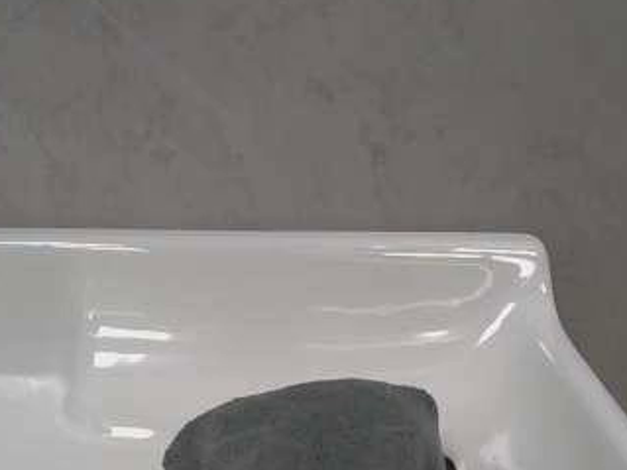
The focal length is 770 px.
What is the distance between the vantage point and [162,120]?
0.371 meters

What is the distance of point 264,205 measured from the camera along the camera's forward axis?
1.250ft

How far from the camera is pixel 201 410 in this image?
32.5 cm

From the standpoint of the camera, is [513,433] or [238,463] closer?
[238,463]

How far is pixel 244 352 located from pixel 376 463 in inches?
5.52

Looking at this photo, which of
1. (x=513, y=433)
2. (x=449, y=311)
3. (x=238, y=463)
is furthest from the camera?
(x=449, y=311)

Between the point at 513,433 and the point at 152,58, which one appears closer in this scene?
the point at 513,433

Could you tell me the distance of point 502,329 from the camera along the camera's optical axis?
34.0 cm

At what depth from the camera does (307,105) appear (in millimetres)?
370

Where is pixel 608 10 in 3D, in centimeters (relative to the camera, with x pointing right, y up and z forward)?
(13.3, 10.1, 36.0)

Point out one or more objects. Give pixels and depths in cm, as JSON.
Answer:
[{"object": "towel", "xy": [313, 467], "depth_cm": 21.0}]

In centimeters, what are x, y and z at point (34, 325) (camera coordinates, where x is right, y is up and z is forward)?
(-13.3, -4.3, 36.2)

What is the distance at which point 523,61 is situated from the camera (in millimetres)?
366

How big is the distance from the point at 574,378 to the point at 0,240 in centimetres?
26.5

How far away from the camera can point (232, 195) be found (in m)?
0.379

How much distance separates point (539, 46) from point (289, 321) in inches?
6.71

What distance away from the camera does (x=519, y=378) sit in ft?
1.029

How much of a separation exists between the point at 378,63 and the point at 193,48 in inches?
3.35
